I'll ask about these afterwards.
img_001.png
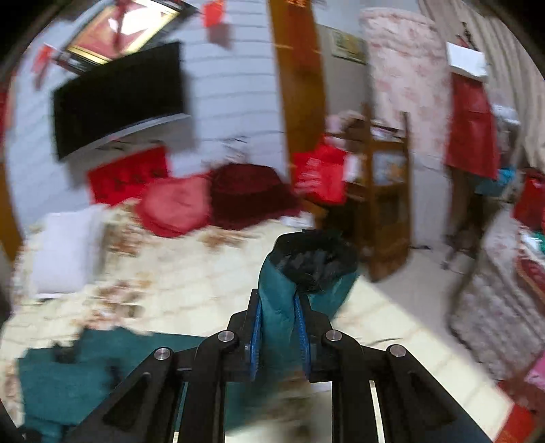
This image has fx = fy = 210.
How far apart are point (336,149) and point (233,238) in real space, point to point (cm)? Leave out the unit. 67.1
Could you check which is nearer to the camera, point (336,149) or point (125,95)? point (125,95)
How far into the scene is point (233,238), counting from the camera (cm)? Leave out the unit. 75.2
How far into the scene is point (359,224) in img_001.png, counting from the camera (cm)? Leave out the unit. 100.3
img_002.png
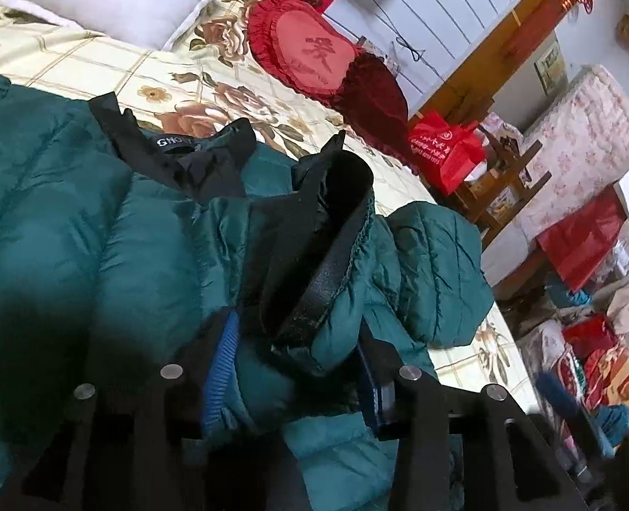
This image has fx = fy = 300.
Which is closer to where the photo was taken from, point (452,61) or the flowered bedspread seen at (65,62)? flowered bedspread seen at (65,62)
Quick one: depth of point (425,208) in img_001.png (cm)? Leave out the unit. 108.9
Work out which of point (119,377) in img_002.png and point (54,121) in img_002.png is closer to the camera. point (119,377) in img_002.png
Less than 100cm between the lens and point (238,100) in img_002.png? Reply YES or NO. YES
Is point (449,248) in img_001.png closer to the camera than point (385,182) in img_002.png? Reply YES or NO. NO
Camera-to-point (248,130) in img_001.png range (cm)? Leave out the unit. 101.2
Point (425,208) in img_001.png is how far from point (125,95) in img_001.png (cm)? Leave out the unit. 177.1
